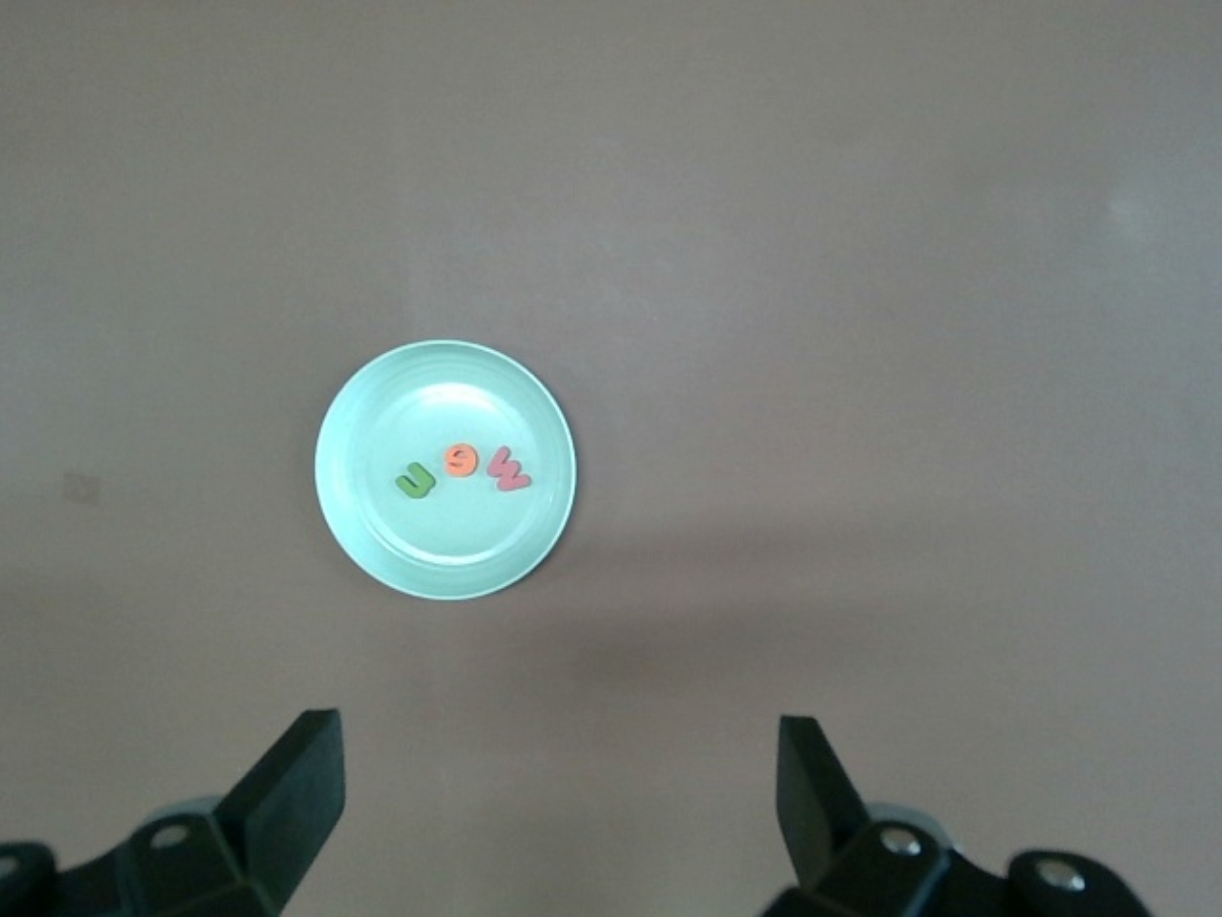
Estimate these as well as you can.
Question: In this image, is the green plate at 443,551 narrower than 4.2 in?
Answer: no

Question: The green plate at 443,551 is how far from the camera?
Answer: It's about 59 cm away.

